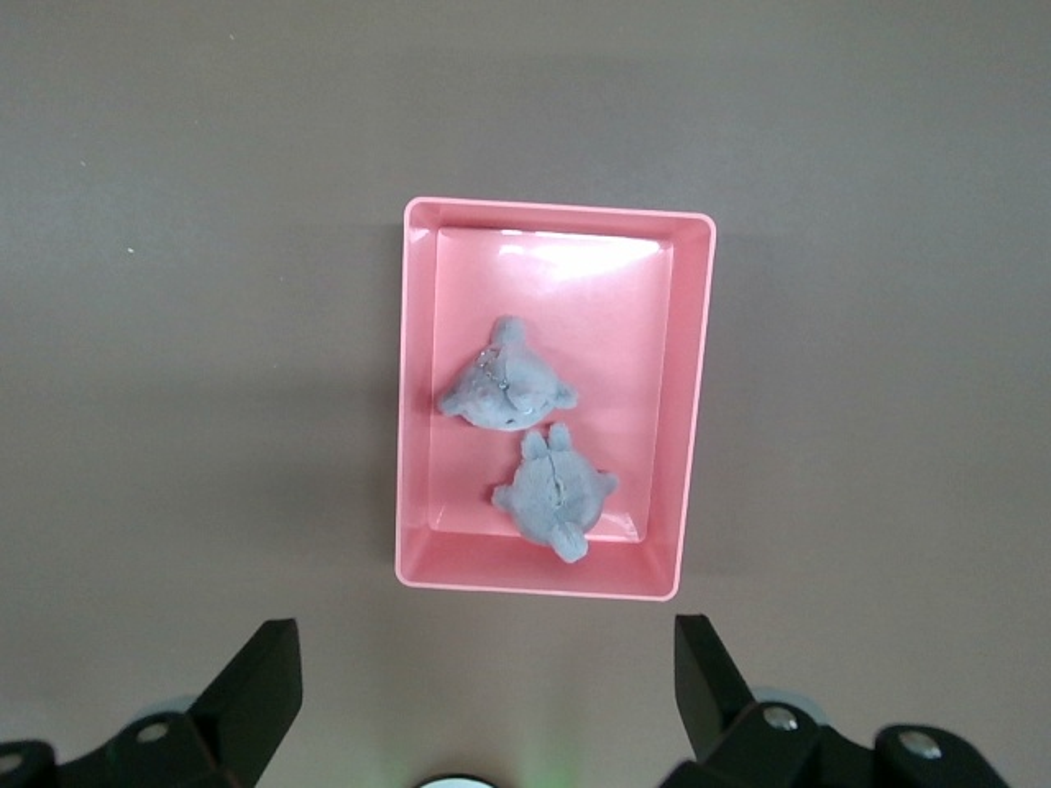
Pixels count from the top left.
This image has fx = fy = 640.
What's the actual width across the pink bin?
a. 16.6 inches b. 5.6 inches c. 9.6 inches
c
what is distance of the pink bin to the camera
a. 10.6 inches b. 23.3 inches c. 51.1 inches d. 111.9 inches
b
